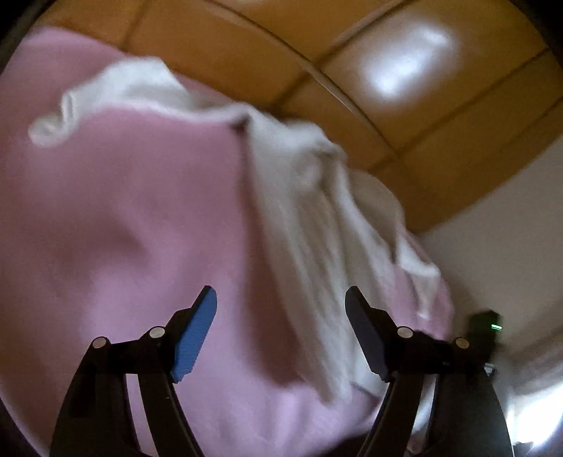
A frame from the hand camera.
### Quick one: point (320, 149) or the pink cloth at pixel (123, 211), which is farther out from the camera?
Point (320, 149)

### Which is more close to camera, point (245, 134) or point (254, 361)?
Point (254, 361)

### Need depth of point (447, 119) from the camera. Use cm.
About 47.8 cm

